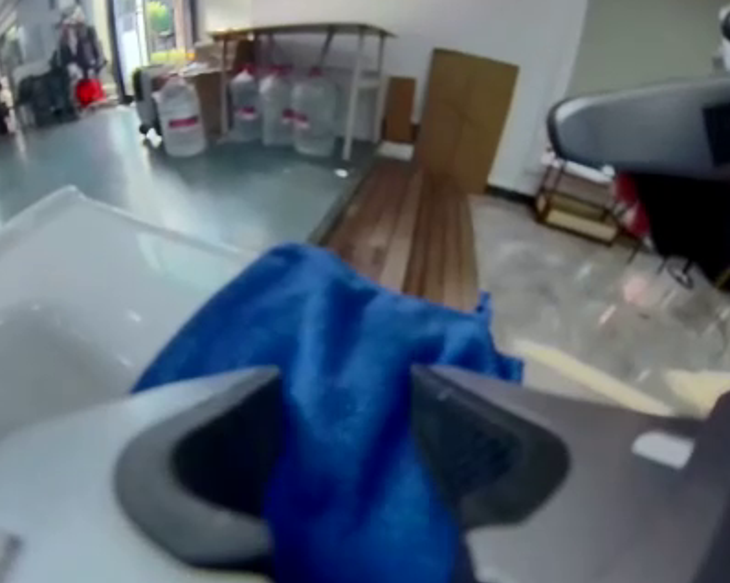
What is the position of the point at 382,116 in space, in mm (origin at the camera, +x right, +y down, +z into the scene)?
(144, -1250, 1726)

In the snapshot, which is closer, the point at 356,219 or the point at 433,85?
the point at 356,219

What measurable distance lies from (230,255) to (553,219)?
227.4cm

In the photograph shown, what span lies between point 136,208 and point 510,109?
91.57 inches

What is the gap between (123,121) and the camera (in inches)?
73.06

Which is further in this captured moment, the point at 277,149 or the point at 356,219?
the point at 277,149

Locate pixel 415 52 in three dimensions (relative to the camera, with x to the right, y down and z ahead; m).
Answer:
(0.374, -1.573, 1.405)

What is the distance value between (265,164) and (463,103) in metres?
1.388

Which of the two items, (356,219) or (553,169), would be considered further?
(553,169)

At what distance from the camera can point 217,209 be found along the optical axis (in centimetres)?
100.6

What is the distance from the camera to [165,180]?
3.722 feet

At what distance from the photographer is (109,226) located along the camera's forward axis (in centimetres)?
16.6

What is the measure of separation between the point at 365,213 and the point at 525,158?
142.9 centimetres

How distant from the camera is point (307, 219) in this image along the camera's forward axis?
101.1 cm

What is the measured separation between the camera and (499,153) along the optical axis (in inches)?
69.99

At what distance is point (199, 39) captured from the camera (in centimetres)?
169.1

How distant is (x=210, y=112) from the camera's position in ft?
4.543
